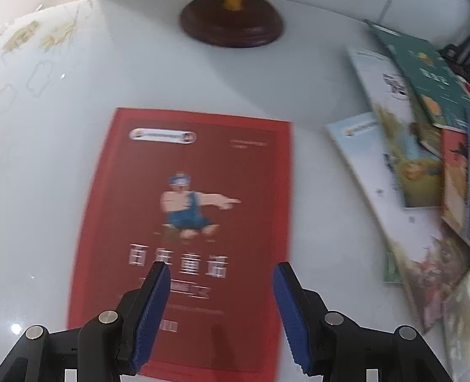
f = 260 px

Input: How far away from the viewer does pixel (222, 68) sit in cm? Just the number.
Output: 24.9
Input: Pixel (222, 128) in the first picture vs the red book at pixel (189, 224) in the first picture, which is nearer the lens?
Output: red book at pixel (189, 224) in the first picture
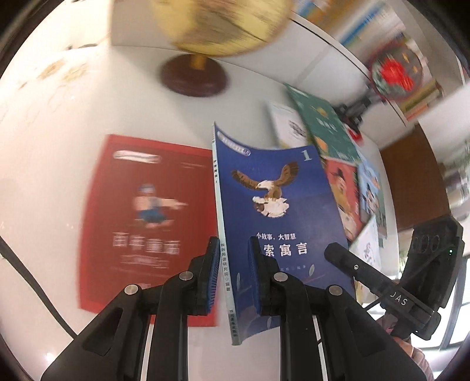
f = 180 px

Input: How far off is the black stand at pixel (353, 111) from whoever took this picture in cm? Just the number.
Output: 42.0
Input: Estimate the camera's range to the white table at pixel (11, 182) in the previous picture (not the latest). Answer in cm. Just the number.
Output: 18.3
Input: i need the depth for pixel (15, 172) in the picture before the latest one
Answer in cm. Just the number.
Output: 18.7
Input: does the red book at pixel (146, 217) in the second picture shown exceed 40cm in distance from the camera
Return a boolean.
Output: false
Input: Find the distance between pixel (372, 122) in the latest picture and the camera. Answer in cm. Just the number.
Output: 45.5
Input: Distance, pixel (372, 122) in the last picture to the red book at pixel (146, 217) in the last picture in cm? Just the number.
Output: 69.7
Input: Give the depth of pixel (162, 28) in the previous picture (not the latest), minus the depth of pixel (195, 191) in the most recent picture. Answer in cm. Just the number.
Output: 6.2
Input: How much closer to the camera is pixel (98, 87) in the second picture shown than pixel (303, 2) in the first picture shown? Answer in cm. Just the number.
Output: 14.1
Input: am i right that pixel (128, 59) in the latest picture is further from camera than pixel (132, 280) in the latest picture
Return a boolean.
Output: true
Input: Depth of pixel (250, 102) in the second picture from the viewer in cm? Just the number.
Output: 30.3
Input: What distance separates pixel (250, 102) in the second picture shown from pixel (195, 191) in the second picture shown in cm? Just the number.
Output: 20.6
